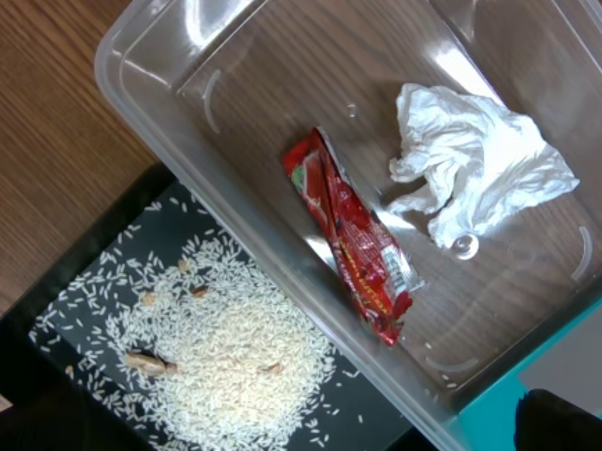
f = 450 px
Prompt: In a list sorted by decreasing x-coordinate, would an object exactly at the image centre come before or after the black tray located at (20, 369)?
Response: Before

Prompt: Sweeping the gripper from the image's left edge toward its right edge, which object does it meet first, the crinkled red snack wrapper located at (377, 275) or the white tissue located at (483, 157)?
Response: The crinkled red snack wrapper

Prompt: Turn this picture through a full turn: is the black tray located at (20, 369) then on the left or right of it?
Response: Left

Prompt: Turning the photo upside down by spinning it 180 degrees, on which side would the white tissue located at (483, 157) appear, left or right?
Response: Left

